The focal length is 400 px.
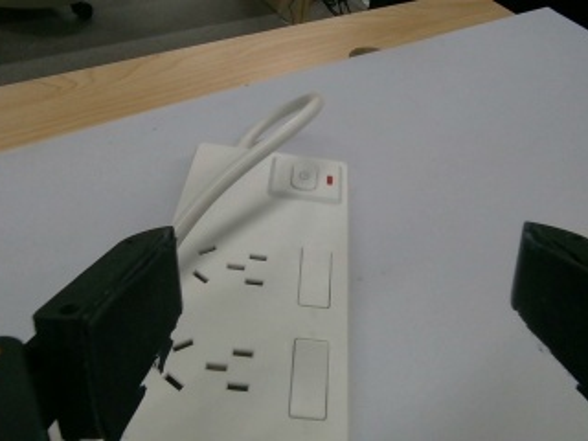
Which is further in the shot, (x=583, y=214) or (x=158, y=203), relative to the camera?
(x=583, y=214)

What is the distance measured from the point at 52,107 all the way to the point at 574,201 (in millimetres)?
375

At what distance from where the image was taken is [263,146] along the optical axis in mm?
173

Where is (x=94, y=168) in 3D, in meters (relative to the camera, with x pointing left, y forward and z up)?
(0.117, 0.237, 0.031)

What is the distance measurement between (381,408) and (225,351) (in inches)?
2.89

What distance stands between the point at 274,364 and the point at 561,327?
103mm

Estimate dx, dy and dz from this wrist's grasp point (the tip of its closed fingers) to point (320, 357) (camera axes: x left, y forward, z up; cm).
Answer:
(0.2, 4.4, -4.7)

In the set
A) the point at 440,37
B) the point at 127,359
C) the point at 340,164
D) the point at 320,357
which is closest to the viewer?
the point at 127,359

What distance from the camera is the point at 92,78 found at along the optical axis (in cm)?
32.1

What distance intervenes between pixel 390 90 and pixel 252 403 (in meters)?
0.261

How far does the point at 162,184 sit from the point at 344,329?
137 millimetres

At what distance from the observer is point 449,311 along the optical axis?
20.4 cm

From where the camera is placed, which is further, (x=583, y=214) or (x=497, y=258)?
(x=583, y=214)

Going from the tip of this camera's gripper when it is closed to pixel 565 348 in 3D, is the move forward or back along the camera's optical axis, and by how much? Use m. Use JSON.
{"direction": "back", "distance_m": 0.036}

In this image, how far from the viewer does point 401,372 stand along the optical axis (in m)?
0.182

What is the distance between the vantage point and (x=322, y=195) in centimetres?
20.6

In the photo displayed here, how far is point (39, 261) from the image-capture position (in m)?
0.198

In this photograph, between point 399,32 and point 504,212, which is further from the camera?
point 399,32

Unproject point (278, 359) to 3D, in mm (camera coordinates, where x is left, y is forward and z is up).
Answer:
(6, 155, -54)

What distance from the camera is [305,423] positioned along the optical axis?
0.143 m

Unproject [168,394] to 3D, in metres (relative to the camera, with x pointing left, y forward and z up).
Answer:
(0.045, 0.144, -0.062)

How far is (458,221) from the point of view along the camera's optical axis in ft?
0.791

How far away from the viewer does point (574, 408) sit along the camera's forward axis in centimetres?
17.9

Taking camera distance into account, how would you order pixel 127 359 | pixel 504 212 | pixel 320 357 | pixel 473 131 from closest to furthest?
1. pixel 127 359
2. pixel 320 357
3. pixel 504 212
4. pixel 473 131

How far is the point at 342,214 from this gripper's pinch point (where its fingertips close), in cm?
9.1

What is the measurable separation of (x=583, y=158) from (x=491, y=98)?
85 millimetres

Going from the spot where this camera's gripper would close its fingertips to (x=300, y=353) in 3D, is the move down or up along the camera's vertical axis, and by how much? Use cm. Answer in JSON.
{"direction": "down", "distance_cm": 4.5}
